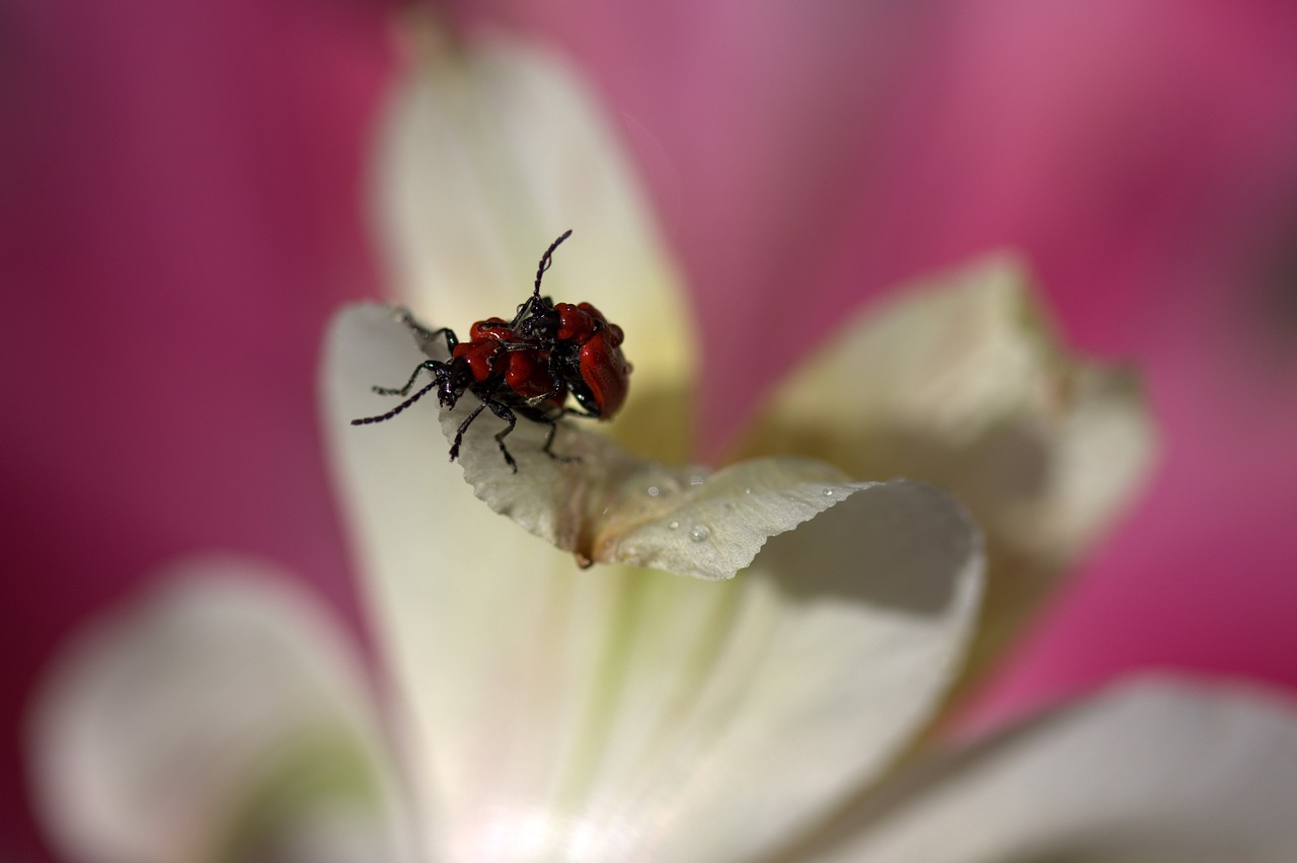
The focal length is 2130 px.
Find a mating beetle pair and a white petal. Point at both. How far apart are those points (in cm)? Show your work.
Mating beetle pair: at (526, 366), depth ~ 7.8 cm
White petal: at (635, 652), depth ~ 8.6 cm
Gap in the image plane ~ 1.2 cm
Depth gap = 8.6 - 7.8 = 0.8 cm
Straight-line distance = sqrt(gap in the image plane**2 + depth gap**2) = sqrt(1.2**2 + 0.8**2) = 1.4 cm
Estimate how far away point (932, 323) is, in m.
0.091
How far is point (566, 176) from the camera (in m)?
0.095
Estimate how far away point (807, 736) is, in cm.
8.8
